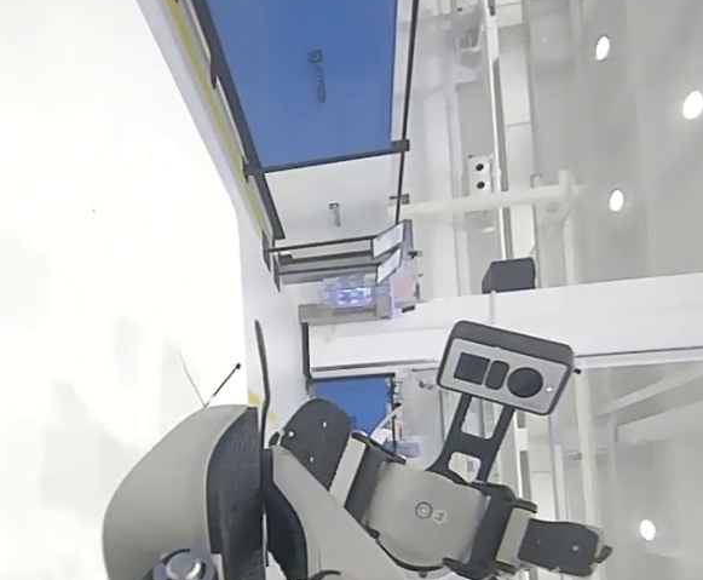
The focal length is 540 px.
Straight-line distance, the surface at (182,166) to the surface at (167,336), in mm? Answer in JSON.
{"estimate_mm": 188}
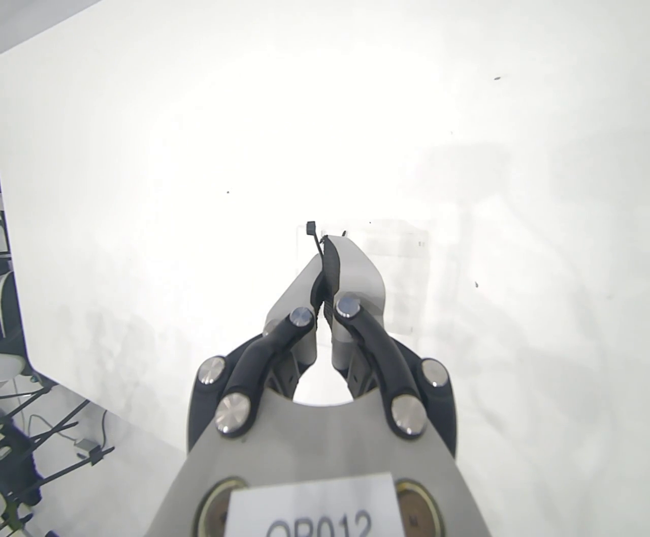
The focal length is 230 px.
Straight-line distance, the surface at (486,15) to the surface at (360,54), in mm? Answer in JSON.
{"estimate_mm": 86}
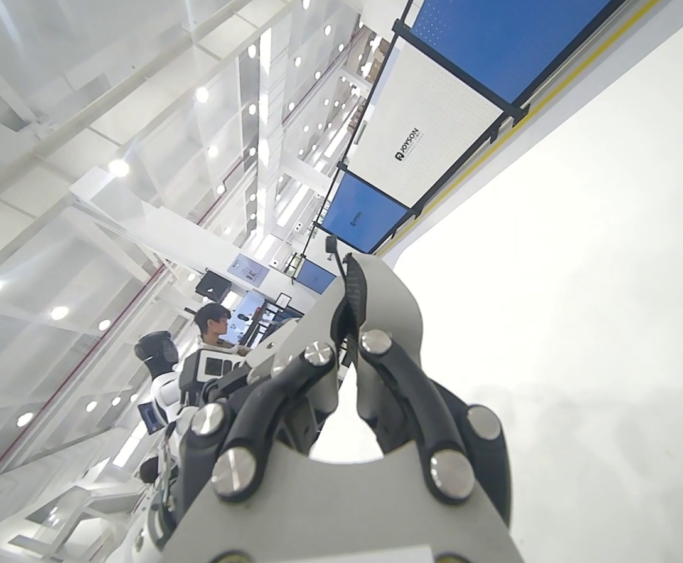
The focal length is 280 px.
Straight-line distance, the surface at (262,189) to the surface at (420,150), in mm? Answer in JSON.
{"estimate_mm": 4275}
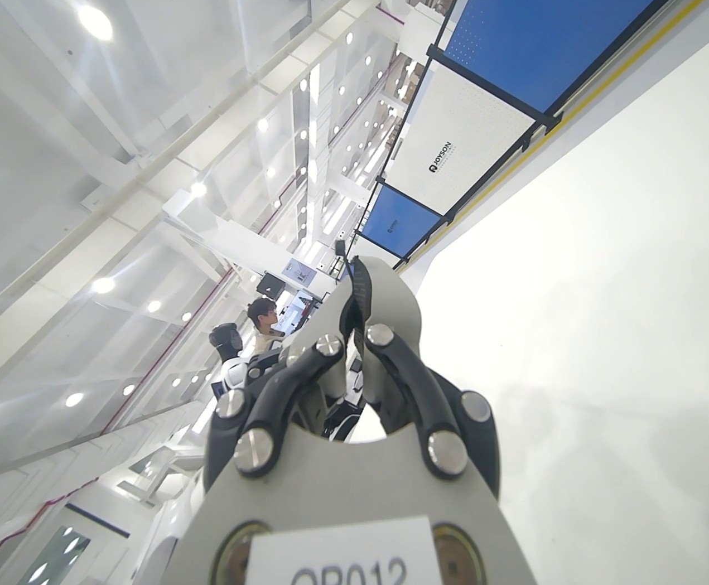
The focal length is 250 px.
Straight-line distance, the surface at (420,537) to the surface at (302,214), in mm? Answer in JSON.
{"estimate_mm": 6222}
